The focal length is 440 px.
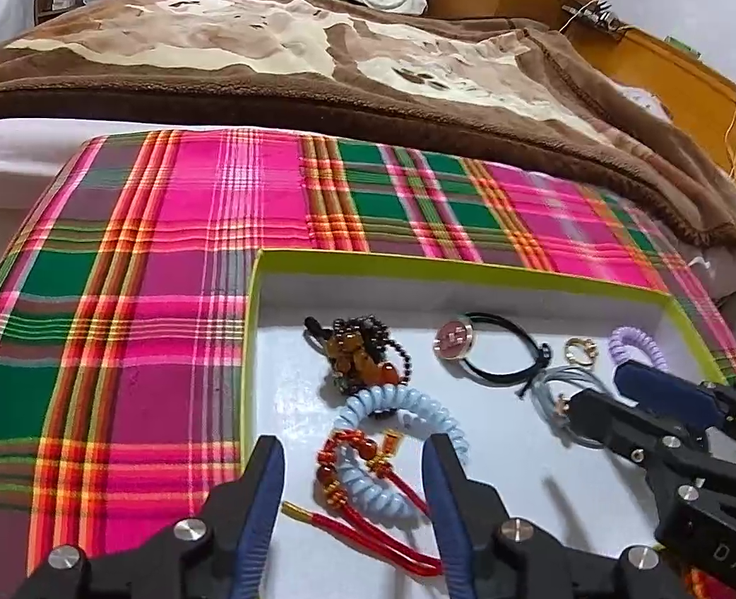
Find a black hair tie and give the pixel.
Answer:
(491, 346)

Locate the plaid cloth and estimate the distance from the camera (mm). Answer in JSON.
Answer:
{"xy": [131, 343], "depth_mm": 174}

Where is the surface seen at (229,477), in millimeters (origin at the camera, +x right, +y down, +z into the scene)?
(-51, 65, 144)

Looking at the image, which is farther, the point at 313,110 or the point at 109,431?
the point at 313,110

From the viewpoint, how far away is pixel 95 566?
0.197ft

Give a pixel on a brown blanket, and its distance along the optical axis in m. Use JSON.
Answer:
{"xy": [287, 53], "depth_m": 0.750}

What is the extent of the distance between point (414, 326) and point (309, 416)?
2.95 inches

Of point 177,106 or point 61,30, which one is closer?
point 177,106

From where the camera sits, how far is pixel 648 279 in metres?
0.33

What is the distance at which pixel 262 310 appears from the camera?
199 mm

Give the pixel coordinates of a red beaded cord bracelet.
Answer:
[329, 475]

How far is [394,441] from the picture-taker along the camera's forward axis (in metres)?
0.15

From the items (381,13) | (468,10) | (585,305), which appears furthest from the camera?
(468,10)

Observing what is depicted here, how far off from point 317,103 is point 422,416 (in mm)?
404

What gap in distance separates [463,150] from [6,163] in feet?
1.74

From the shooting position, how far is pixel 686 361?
9.47 inches

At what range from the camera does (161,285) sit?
20.2cm

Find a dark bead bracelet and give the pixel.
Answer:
(361, 346)

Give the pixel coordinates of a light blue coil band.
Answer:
(400, 414)

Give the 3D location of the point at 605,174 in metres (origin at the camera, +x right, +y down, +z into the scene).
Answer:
(0.352, -0.191, 0.559)

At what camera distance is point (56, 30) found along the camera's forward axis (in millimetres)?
573

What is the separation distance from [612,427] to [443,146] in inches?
16.87

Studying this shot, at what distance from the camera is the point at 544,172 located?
0.54 meters
